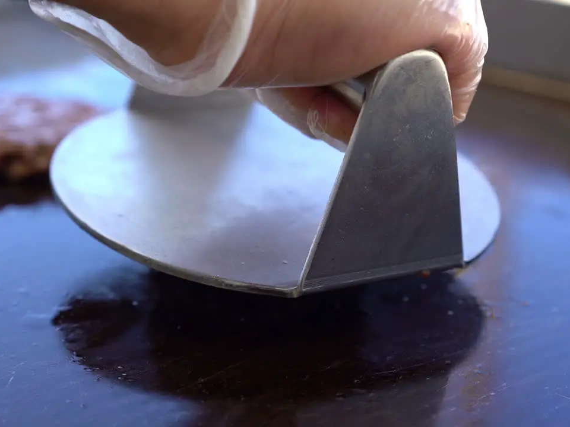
Prompt: Work out how far the round metal disc is from the camera's viewpoint. Give it in mm. Return JSON.
Response: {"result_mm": 392}

Prompt: Work out how far the triangular metal handle at pixel (x=394, y=184) is from the camera's viewpoint. Give it in mm. Return JSON.
Response: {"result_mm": 332}

Prompt: Determine the length of the triangular metal handle at pixel (x=394, y=184). Give it in mm. Return JSON.
Response: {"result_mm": 70}

